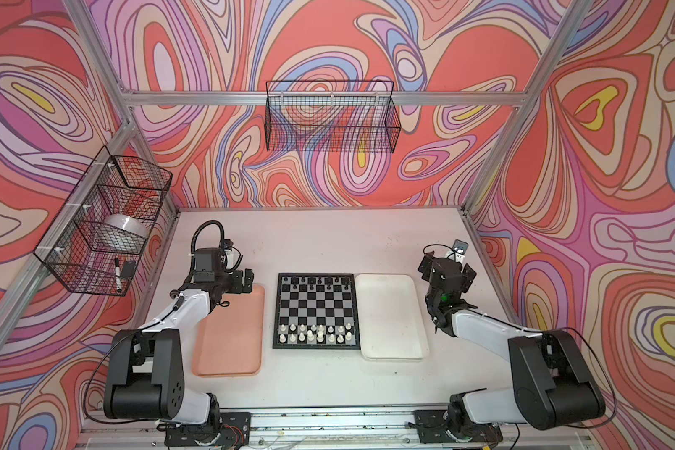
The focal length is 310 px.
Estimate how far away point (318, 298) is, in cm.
96.8
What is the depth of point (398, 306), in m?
0.985
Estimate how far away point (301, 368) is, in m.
0.852
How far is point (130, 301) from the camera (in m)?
0.978
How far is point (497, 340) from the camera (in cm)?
53.6
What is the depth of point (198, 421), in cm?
61.3
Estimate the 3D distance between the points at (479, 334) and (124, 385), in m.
0.607
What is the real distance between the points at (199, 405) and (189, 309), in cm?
20.8
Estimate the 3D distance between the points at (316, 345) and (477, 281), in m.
0.593
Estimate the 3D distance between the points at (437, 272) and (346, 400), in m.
0.401
